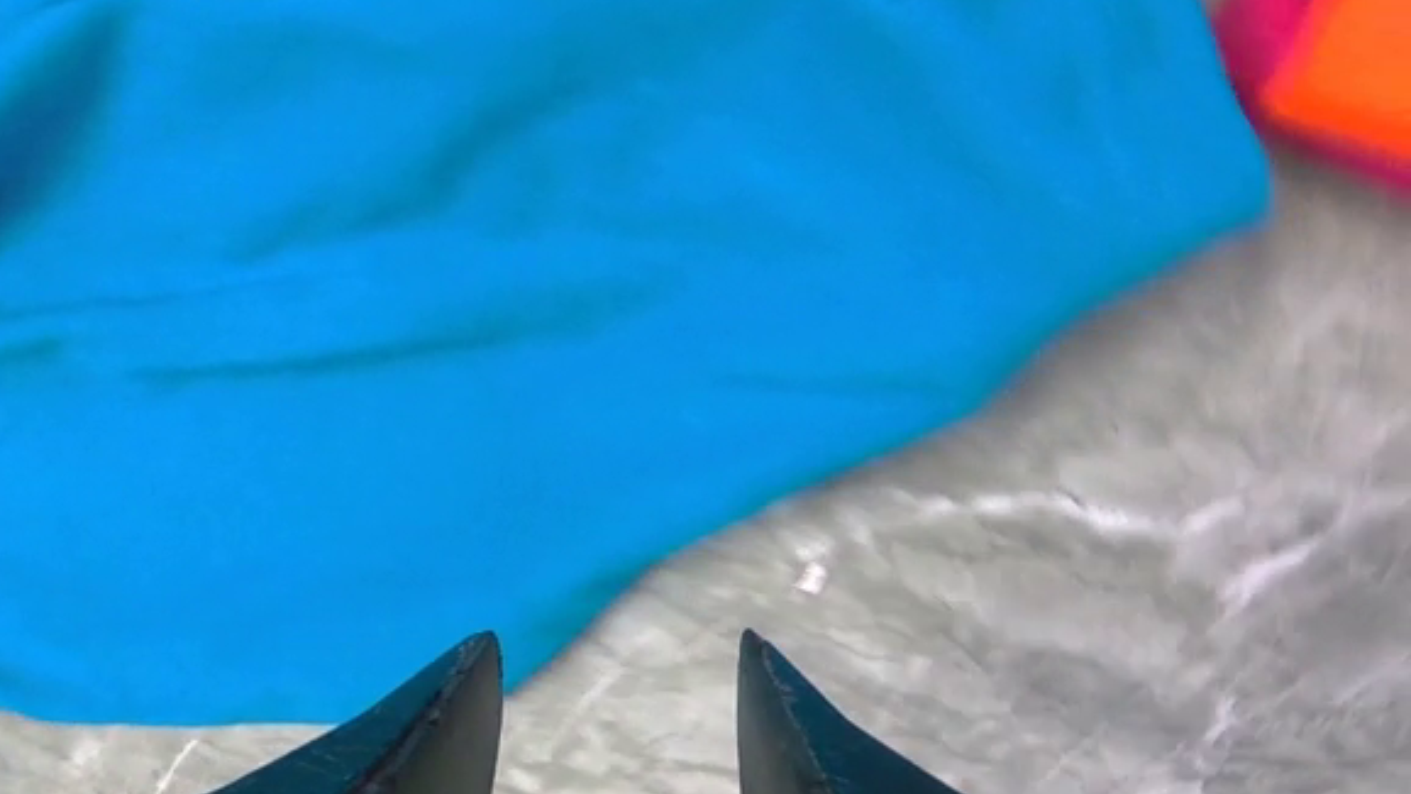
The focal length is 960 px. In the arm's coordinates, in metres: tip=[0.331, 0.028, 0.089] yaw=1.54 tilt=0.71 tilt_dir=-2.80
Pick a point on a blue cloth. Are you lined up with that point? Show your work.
Blue cloth: at (323, 318)
Going straight down, the gripper lands at: (731, 544)
Error right in the image ≈ -0.101 m
Error up in the image ≈ 0.051 m
Image right, in the arm's axes = (cos(yaw), sin(yaw)) = (cos(1.54), sin(1.54)) = (0.031, 1.000)
Image up, in the arm's axes = (-sin(yaw), cos(yaw)) = (-1.000, 0.031)
Move = error right · image right + error up · image up = -0.101 · (0.031, 1.000) + 0.051 · (-1.000, 0.031) = (-0.054, -0.099) m
New position = tip + move = (0.331, 0.028) + (-0.054, -0.099) = (0.277, -0.071) m
Length of the move = √((-0.054)² + (-0.099)²) = 0.113 m
Lined up (within 0.02 m)? 0.113 ≥ 0.02, so no
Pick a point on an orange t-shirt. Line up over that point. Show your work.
Orange t-shirt: at (1343, 81)
Going straight down, the gripper lands at: (731, 544)
Error right in the image ≈ 0.100 m
Error up in the image ≈ 0.086 m
Image right, in the arm's axes = (cos(yaw), sin(yaw)) = (cos(1.54), sin(1.54)) = (0.031, 1.000)
Image up, in the arm's axes = (-sin(yaw), cos(yaw)) = (-1.000, 0.031)
Move = error right · image right + error up · image up = 0.100 · (0.031, 1.000) + 0.086 · (-1.000, 0.031) = (-0.083, 0.103) m
New position = tip + move = (0.331, 0.028) + (-0.083, 0.103) = (0.248, 0.131) m
Length of the move = √((-0.083)² + 0.103²) = 0.132 m
Lined up to begin with (within 0.02 m)? 0.132 ≥ 0.02, so no
